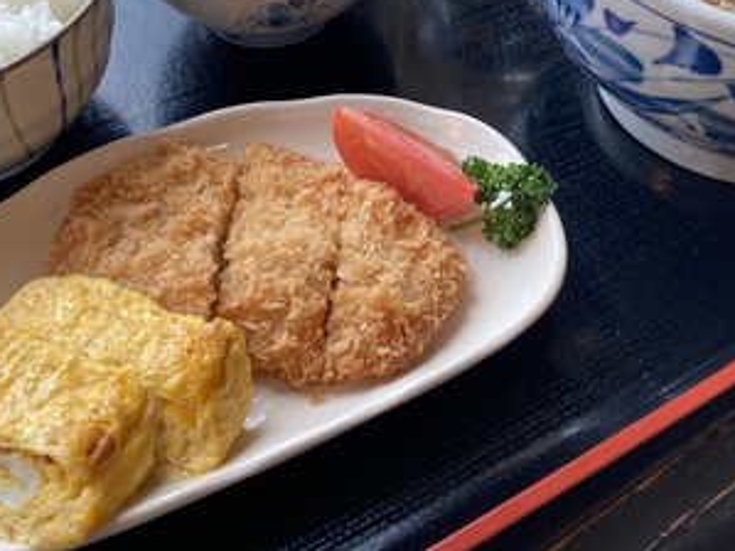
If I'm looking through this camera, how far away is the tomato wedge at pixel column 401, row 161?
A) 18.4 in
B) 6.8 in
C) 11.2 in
A) 18.4 in
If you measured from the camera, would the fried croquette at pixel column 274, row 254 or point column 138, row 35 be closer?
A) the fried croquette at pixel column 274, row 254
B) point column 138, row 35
A) the fried croquette at pixel column 274, row 254
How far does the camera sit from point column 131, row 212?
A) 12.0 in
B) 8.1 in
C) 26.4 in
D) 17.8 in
D) 17.8 in
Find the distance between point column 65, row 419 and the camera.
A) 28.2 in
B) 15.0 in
B) 15.0 in
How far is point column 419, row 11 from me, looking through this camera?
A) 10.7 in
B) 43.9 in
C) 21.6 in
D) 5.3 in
C) 21.6 in
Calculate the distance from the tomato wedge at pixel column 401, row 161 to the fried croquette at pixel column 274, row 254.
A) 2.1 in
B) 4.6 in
A) 2.1 in
